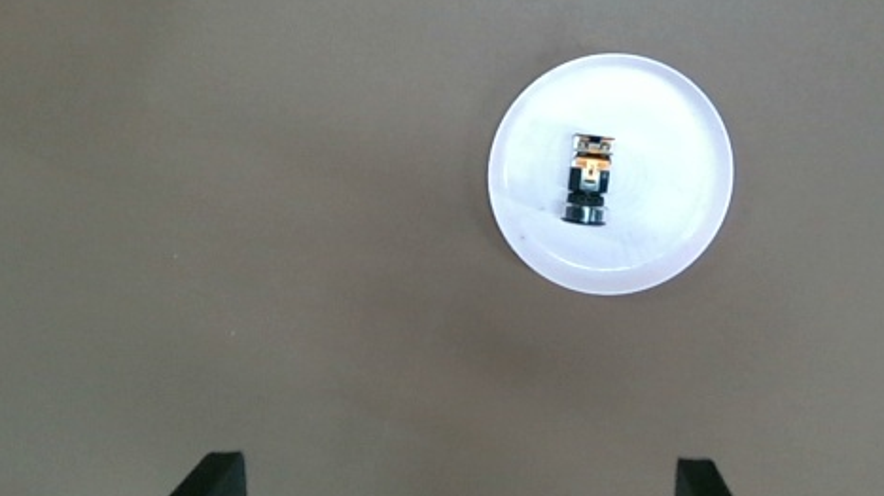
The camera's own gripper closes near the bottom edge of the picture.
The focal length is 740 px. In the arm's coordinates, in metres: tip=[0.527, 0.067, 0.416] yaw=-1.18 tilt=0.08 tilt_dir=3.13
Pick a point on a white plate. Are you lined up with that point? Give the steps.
White plate: pixel (672, 159)
Spot straight below the gripper: (513, 183)
Offset right in the picture ~ 0.123 m
Offset up in the picture ~ 0.017 m
Picture right, in the arm's axes = (cos(yaw), sin(yaw)) = (cos(-1.18), sin(-1.18)) = (0.381, -0.925)
Picture up, in the arm's axes = (-sin(yaw), cos(yaw)) = (0.925, 0.381)
Move = offset right * picture right + offset up * picture up = 0.123 * (0.381, -0.925) + 0.017 * (0.925, 0.381) = (0.063, -0.107) m
Target = tip + move = (0.527, 0.067) + (0.063, -0.107) = (0.590, -0.040) m
Distance to move = sqrt(0.063**2 + (-0.107)**2) = 0.124 m
Lined up (within 0.02 m)? 0.124 >= 0.02, so no
